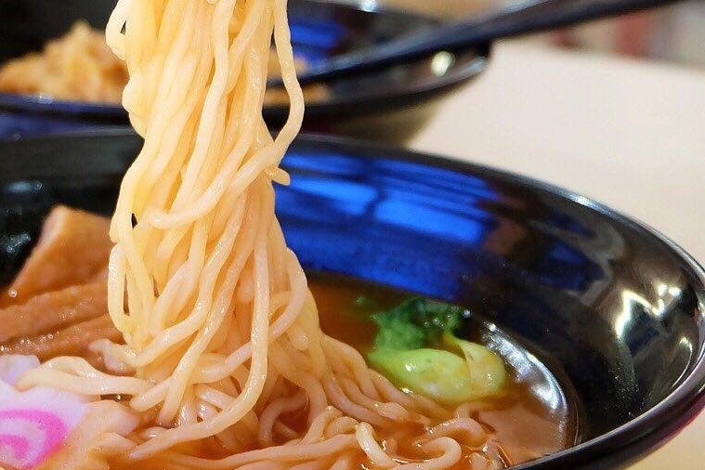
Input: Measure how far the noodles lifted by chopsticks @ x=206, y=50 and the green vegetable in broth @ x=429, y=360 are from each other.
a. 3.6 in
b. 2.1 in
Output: a. 3.6 in
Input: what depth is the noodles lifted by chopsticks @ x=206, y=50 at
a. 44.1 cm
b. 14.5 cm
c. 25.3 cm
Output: a. 44.1 cm
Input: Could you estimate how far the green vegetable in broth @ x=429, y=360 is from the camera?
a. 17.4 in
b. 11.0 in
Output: a. 17.4 in
